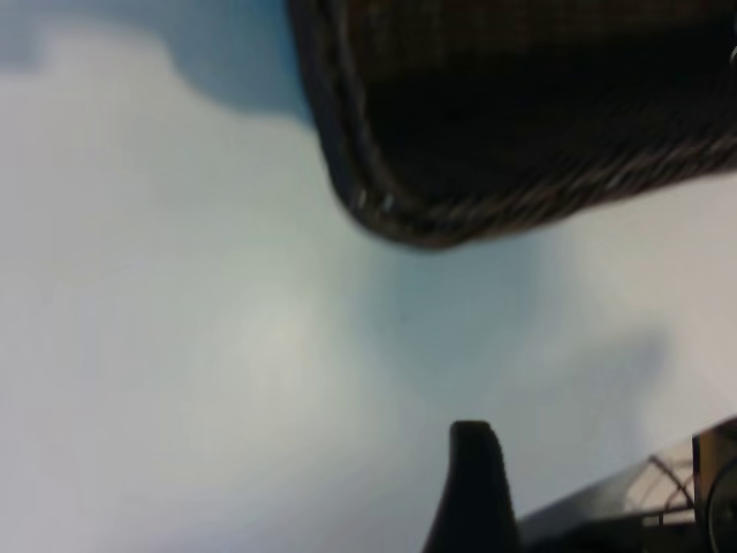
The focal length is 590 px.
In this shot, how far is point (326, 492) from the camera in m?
0.253

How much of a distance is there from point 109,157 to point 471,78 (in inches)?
5.20

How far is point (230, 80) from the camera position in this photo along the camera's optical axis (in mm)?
209

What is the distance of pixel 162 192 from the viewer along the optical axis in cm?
20.7

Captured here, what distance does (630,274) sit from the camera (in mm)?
294

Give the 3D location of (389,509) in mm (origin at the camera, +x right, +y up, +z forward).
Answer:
(6, -110, 269)

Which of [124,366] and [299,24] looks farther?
[124,366]

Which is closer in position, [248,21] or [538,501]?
[248,21]

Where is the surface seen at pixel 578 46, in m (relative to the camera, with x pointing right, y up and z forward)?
(0.081, 0.087, 0.242)

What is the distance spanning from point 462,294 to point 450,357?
0.029m

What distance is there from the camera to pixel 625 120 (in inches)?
8.60

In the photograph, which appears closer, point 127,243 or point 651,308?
point 127,243

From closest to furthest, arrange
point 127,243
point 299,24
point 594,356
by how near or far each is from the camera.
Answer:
1. point 299,24
2. point 127,243
3. point 594,356

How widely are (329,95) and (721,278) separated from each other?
0.267m

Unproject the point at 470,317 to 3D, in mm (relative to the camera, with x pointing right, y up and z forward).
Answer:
(41, -24, 261)

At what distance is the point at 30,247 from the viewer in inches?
7.73

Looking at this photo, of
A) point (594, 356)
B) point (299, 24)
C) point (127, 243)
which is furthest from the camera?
point (594, 356)

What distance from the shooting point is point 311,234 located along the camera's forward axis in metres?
0.229

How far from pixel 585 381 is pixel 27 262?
0.815 feet

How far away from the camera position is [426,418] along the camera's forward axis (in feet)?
0.868

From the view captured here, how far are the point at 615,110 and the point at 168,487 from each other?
0.727 ft

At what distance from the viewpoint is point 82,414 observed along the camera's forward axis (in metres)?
0.211

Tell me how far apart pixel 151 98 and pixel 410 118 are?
0.090 metres
